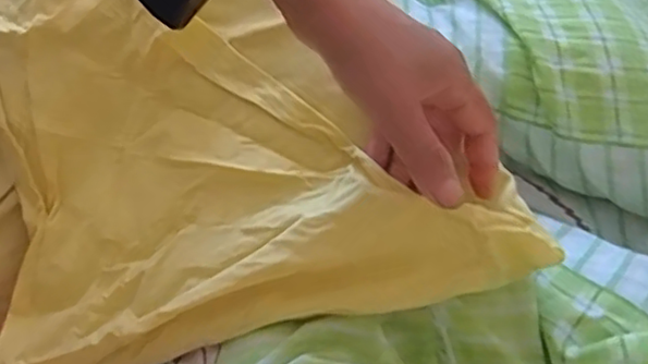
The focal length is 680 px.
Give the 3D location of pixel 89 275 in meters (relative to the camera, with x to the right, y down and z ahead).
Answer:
(-0.151, 0.058, 0.436)

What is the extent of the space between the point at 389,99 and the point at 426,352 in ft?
0.504

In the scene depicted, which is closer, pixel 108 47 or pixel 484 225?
pixel 484 225

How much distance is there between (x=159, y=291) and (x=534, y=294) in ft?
0.695

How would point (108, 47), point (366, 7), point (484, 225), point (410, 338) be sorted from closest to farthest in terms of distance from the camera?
1. point (366, 7)
2. point (484, 225)
3. point (410, 338)
4. point (108, 47)

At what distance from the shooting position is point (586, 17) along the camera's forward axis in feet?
1.611

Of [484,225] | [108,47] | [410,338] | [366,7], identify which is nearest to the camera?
[366,7]

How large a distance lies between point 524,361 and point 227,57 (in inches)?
9.62

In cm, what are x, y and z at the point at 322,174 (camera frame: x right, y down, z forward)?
(-0.2, -0.5, 39.8)

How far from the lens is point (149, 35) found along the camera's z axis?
1.389ft

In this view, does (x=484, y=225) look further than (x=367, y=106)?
Yes

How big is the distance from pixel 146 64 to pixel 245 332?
0.592ft

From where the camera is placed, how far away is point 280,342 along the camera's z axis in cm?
37.6

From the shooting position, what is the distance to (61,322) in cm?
42.8

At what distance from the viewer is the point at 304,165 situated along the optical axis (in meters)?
0.406

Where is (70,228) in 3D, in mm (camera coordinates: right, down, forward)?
(-167, 29, 439)

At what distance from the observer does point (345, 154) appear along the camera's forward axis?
400mm

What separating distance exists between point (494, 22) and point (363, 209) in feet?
0.695

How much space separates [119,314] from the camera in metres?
0.416

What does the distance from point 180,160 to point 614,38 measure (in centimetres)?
30.5

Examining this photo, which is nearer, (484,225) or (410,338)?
(484,225)

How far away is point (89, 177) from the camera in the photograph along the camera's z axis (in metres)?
0.439

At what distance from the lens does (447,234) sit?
1.169 feet
